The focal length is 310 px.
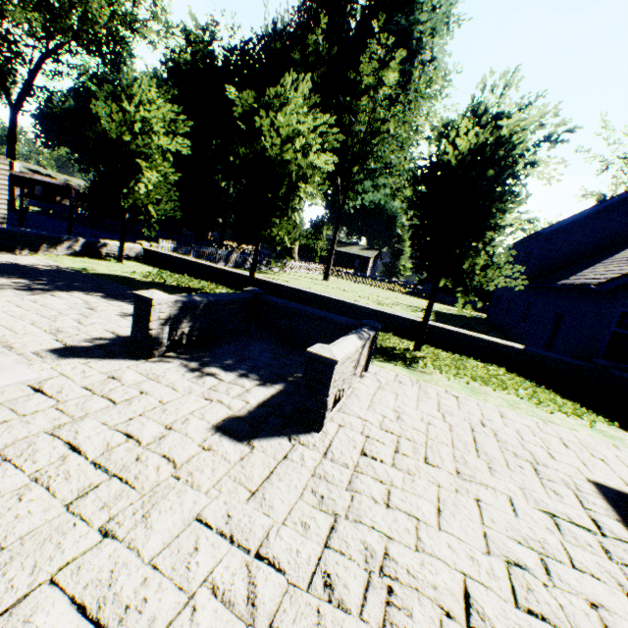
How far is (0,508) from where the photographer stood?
2.28m

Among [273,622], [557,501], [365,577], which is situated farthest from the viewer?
[557,501]

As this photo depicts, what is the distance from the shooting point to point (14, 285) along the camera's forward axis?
25.0 ft

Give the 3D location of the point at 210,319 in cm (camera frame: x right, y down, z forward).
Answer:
(-215, 11, 652)

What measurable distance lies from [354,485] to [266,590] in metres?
1.43

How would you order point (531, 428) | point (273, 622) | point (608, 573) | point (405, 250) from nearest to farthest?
point (273, 622) → point (608, 573) → point (531, 428) → point (405, 250)

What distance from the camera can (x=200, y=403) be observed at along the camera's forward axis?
4.25 meters

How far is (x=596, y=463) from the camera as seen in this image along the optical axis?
5.12 m

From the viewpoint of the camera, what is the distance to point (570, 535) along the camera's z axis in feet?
10.9

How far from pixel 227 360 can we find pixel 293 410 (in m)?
1.95

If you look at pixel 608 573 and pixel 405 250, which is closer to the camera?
pixel 608 573

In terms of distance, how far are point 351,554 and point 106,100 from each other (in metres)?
17.3

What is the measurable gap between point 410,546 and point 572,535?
6.62 ft

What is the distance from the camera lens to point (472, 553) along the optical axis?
9.23 feet

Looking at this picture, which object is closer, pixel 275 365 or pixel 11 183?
pixel 275 365

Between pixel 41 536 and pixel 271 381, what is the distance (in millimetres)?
3516

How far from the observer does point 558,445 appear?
547 cm

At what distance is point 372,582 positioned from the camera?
2.35 m

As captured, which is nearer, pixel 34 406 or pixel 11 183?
pixel 34 406

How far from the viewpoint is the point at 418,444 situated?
448 cm

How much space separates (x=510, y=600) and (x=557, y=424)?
5.36 metres

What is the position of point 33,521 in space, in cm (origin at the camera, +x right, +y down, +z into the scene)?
(-200, 148, 224)

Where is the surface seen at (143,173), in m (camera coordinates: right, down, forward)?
(-6.79, -5.62, 12.52)
